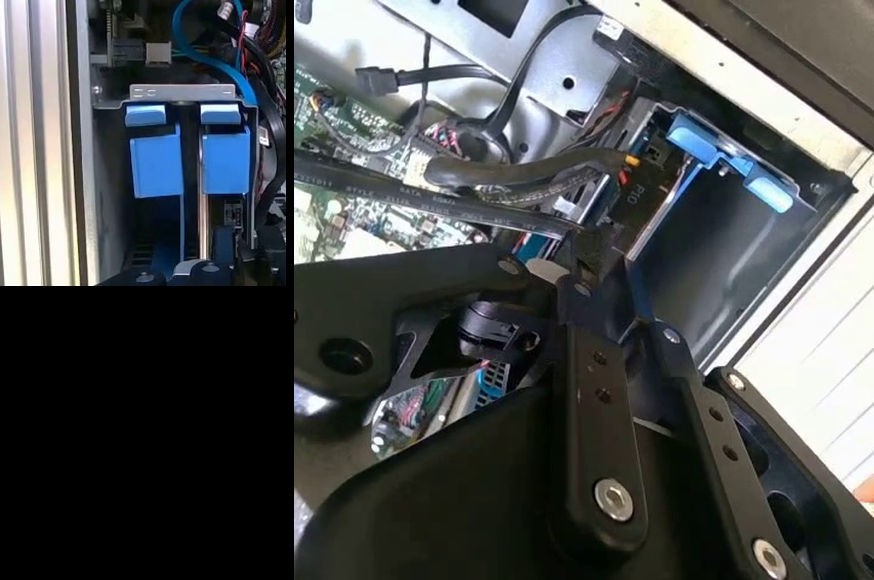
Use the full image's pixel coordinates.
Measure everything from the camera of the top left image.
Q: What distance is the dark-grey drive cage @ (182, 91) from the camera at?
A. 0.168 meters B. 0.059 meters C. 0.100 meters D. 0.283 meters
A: A. 0.168 meters
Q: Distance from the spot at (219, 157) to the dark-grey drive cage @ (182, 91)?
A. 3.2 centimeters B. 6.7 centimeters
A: A. 3.2 centimeters
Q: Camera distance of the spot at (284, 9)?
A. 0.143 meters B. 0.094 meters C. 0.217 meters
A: C. 0.217 meters
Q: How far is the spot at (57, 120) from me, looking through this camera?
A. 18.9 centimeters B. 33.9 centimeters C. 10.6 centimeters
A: B. 33.9 centimeters
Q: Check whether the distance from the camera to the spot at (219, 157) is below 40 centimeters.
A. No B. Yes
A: B. Yes
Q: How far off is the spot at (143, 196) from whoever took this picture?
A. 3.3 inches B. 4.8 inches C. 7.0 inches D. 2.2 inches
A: C. 7.0 inches
